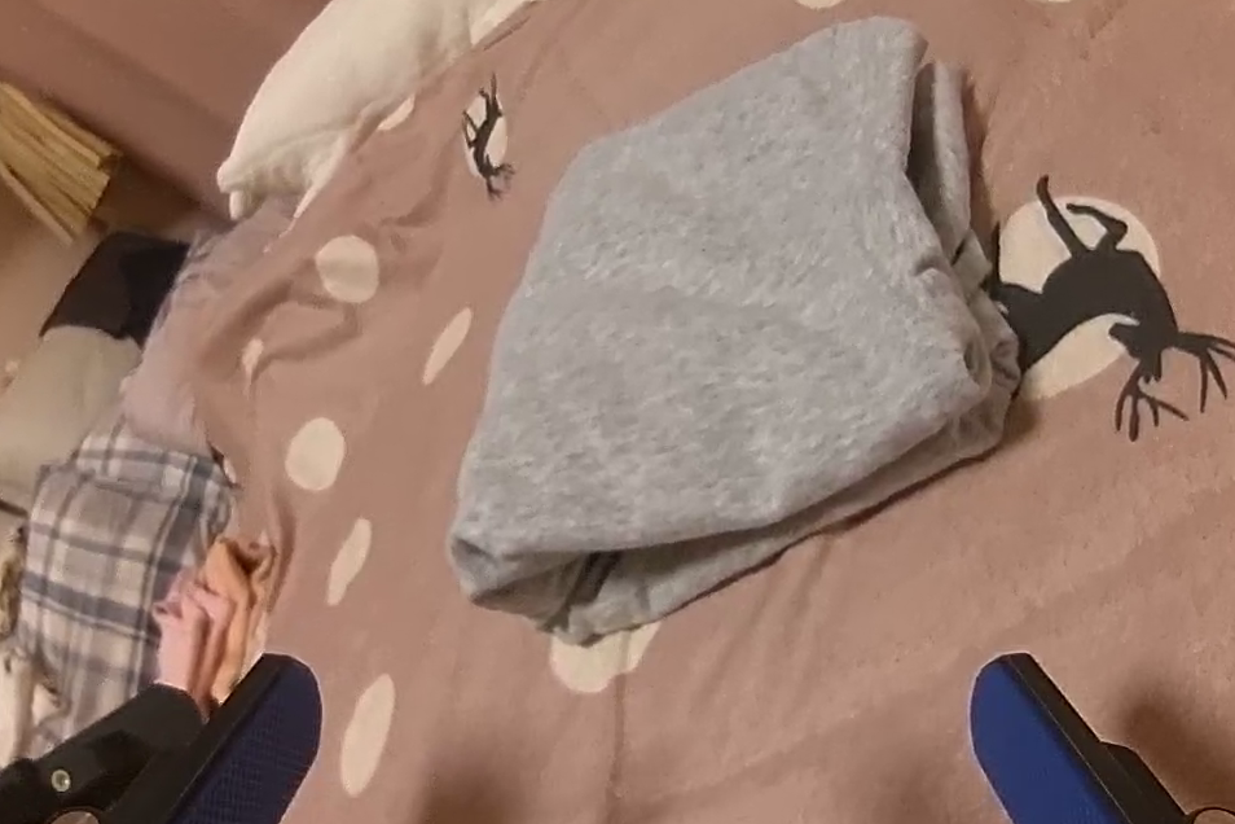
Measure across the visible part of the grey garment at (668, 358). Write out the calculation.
True span ≈ 18.8 cm
Opposite edges: (463, 460), (969, 211)
Span in the image = √((969 - 463)² + (460 - 211)²) = 564 px
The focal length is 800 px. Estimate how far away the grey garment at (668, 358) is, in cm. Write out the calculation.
Depth = focal length × true span / span in the image = 800 × 18.8 / 564 = 26.7 cm
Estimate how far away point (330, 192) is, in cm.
72.5
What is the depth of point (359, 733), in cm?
40.7
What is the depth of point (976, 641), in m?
0.180
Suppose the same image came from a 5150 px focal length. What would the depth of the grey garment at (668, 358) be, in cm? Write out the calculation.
Depth = focal length × true span / span in the image = 5150 × 18.8 / 564 = 171.7 cm
